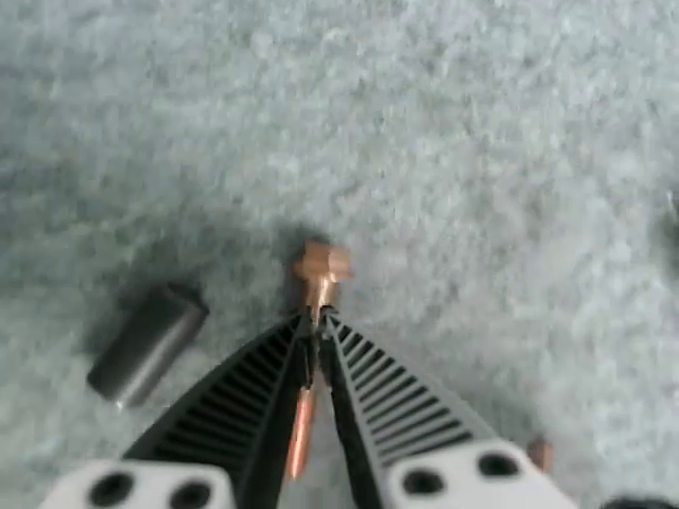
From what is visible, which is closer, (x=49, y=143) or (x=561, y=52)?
(x=49, y=143)

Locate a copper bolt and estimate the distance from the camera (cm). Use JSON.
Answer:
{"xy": [320, 264], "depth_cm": 13.7}

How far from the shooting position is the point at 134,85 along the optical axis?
13.4 centimetres

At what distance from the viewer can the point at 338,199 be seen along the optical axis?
146mm

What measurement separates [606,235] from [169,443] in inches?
5.81

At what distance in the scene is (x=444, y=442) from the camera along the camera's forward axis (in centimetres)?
7.9

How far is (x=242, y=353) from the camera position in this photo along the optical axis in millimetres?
108

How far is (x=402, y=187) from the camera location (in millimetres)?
149

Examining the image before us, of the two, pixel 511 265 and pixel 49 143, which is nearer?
pixel 49 143

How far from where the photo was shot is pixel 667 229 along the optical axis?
0.540ft

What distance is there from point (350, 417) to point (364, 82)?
3.87 inches

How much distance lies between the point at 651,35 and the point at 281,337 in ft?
0.51

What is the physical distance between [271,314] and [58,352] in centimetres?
6.0

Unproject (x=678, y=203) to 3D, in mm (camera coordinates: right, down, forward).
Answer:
(116, -18, 165)

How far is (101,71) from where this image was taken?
0.435ft

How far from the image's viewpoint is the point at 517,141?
0.505 feet

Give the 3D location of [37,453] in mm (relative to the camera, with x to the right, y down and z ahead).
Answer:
(-87, 57, 137)
